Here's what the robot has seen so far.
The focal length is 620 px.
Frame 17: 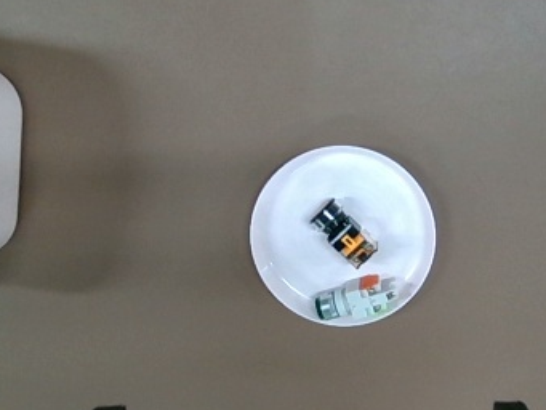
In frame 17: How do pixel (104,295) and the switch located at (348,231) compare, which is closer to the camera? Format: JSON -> {"value": "switch located at (348,231)"}
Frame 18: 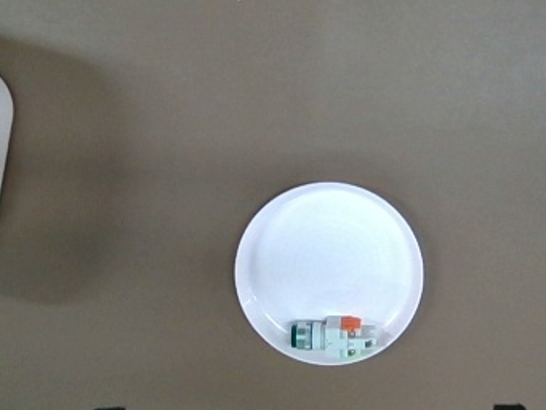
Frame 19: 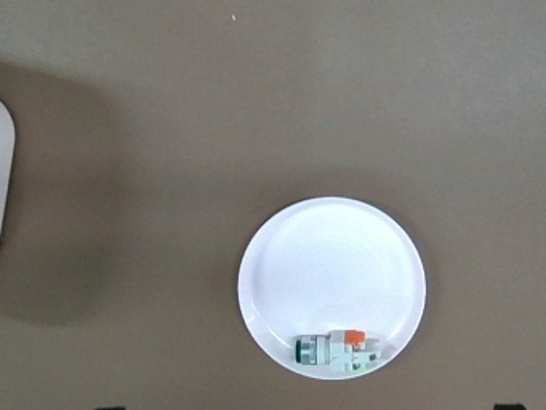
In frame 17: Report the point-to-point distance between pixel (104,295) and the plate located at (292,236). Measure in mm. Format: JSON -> {"value_mm": 217}
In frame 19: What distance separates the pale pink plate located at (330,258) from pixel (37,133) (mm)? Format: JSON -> {"value_mm": 321}
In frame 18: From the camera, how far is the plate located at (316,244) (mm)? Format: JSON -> {"value_mm": 620}
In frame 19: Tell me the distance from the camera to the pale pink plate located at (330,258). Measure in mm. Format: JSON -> {"value_mm": 621}
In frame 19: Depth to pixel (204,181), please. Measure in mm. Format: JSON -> {"value_mm": 636}
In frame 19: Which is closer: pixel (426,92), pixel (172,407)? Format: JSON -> {"value": "pixel (426,92)"}
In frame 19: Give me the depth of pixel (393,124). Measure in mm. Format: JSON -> {"value_mm": 597}
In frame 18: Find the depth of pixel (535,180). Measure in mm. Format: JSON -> {"value_mm": 579}
